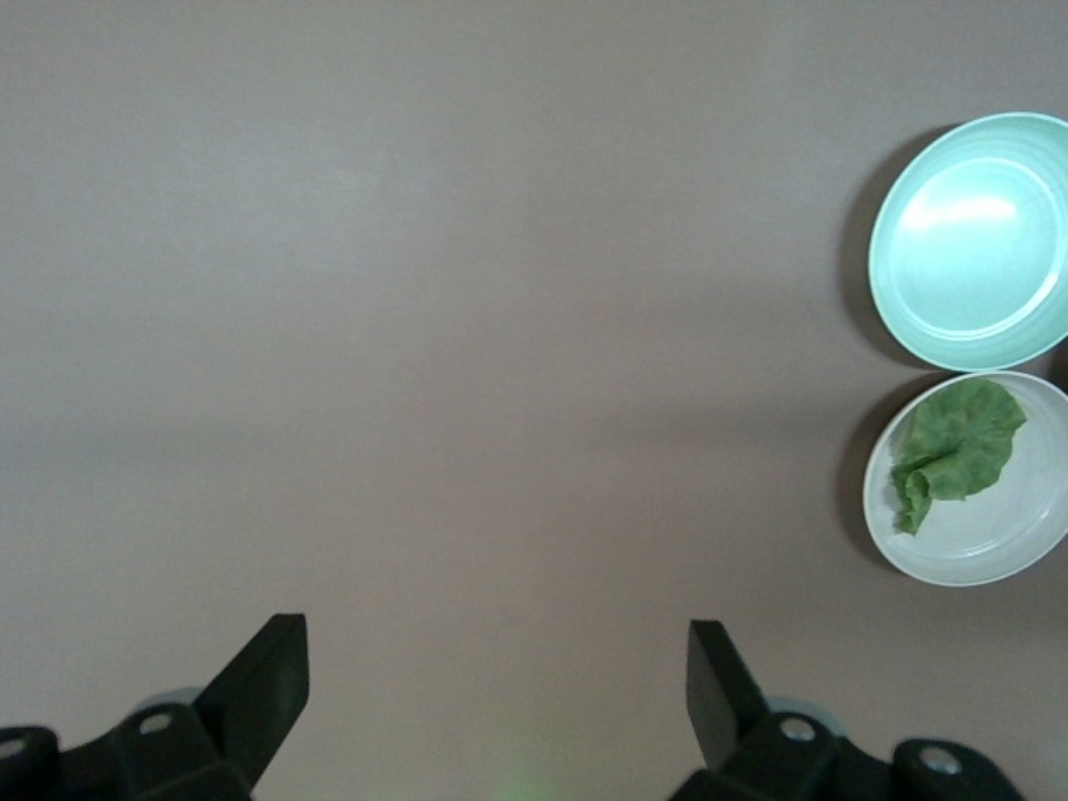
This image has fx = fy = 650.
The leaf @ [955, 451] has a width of 0.121 meters.
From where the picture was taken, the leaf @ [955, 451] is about 0.561 meters away.
